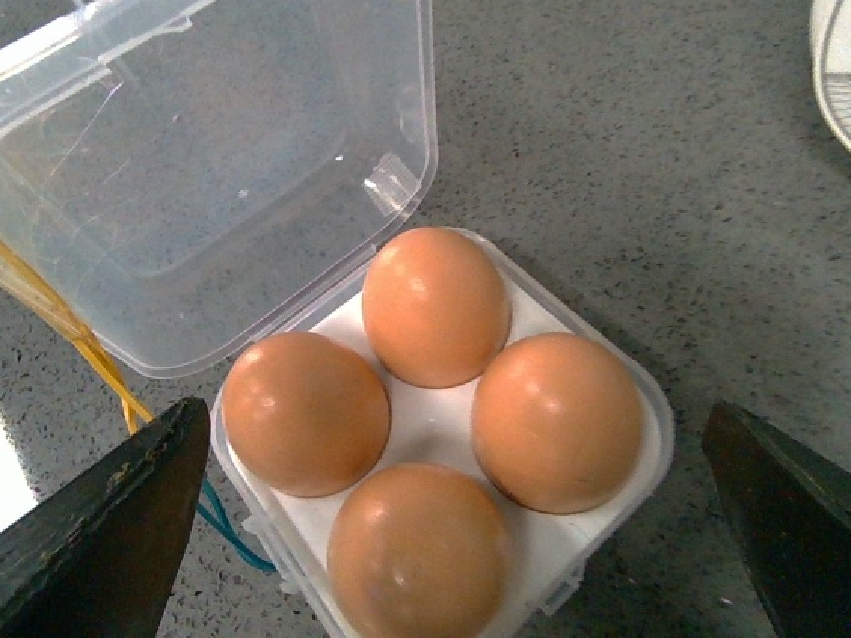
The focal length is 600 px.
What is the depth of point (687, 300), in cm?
20.0
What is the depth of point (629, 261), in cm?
21.2
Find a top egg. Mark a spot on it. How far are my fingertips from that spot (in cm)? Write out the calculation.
Where the fingertips would meet: at (443, 418), depth ~ 10.0 cm
Top egg: at (433, 291), depth ~ 15.8 cm
Ahead = object depth - fingertip depth = 15.8 - 10.0 = 5.8 cm
Right of the fingertips ~ 0.2 cm
Down from the fingertips ~ -2.0 cm
Total distance = sqrt(ahead**2 + right**2 + down**2) = sqrt(5.8**2 + 0.2**2 + (-2.0)**2) = 6.1 cm
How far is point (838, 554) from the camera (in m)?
0.073
